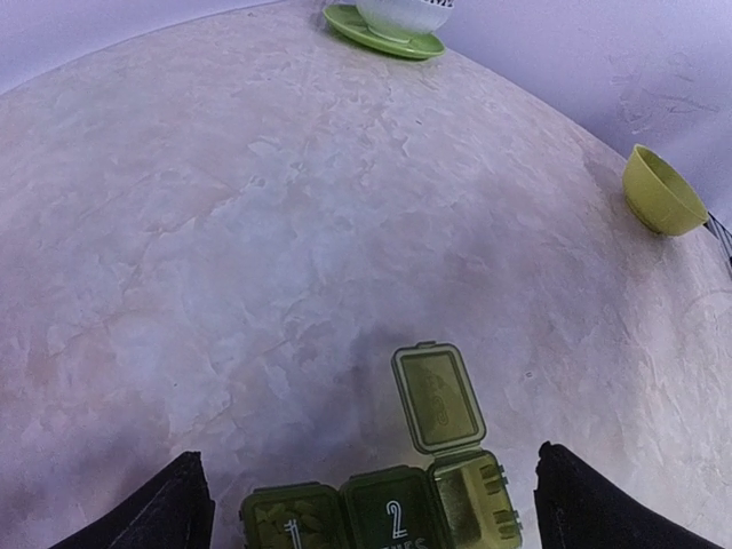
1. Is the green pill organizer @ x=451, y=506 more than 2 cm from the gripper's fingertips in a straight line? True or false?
true
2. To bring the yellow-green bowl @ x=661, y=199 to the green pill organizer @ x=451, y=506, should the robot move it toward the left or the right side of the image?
left
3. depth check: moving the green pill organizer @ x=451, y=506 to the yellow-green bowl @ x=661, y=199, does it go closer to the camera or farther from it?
farther
